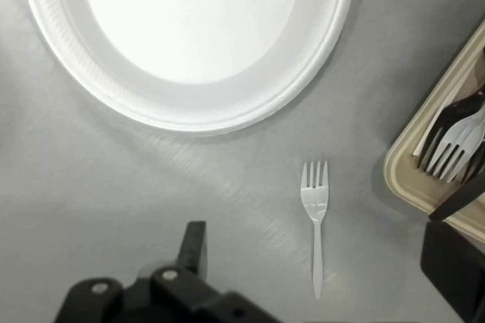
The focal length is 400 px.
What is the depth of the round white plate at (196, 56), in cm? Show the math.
Actual size: about 19.2 cm
Opposite edges: (59, 60), (325, 60)
Apparent size = 325 - 59 = 266 px
Distance = focal length * actual size / apparent size = 400 * 19.2 / 266 = 28.9 cm
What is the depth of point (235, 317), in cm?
9.1
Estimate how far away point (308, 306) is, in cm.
39.8
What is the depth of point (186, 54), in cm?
30.6
